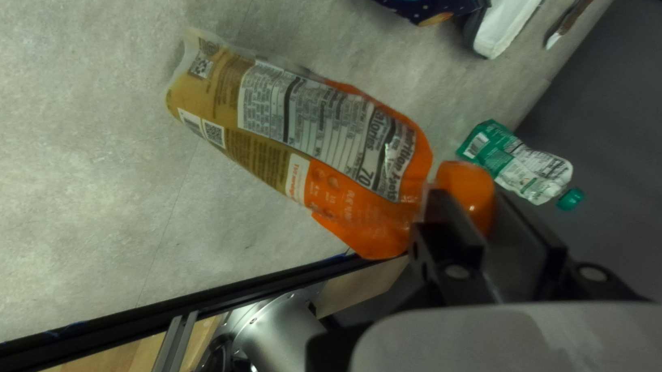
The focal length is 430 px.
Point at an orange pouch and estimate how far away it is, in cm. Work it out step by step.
Pixel: (317, 138)
Endpoints: (265, 181), (338, 83)
Apparent size = √((338 - 265)² + (181 - 83)²) = 122 px
Real size ≈ 5.3 cm
Distance = focal length × real size / apparent size = 430 × 5.3 / 122 = 18.7 cm
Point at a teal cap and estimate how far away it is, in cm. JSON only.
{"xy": [571, 197], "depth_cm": 52.9}
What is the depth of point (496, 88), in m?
0.56
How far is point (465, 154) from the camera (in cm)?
60.8
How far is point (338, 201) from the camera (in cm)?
17.3
